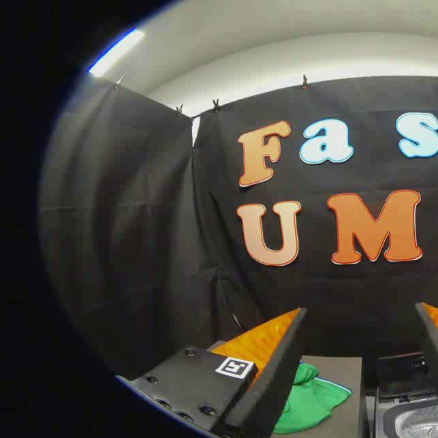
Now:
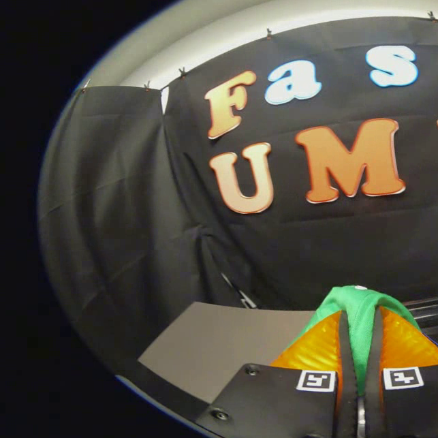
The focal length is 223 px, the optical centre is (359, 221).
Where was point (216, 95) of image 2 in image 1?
[250, 141]
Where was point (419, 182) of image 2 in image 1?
[434, 248]
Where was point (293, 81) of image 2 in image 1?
[327, 141]
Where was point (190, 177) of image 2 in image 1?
[213, 218]
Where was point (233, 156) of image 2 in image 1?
[262, 208]
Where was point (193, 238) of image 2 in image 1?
[209, 278]
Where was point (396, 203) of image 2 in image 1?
[412, 267]
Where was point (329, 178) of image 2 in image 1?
[354, 242]
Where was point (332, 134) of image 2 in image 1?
[360, 201]
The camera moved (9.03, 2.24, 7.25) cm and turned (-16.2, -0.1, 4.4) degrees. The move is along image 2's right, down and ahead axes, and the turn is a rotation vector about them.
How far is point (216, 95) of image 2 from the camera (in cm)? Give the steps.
Match in image 1: (250, 141)
Lens distortion: too large to triangulate
Estimated depth ~ 71.8 cm
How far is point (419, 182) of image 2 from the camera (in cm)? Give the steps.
Match in image 1: (434, 248)
Lens distortion: too large to triangulate
Estimated depth ~ 80.0 cm
